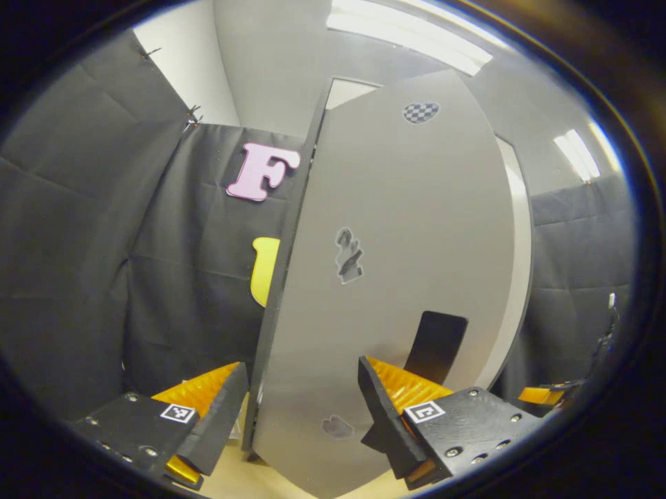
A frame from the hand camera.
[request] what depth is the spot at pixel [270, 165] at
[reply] I'd say 99 centimetres.
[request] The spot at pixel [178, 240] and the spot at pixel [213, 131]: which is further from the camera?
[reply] It would be the spot at pixel [213, 131].
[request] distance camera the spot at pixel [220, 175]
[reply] That's 90 centimetres.
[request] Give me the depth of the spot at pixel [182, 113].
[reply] The depth is 79 centimetres.
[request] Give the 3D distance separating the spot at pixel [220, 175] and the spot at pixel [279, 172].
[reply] Around 29 centimetres, point to point.
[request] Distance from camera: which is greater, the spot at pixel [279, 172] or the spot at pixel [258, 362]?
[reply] The spot at pixel [279, 172] is further.
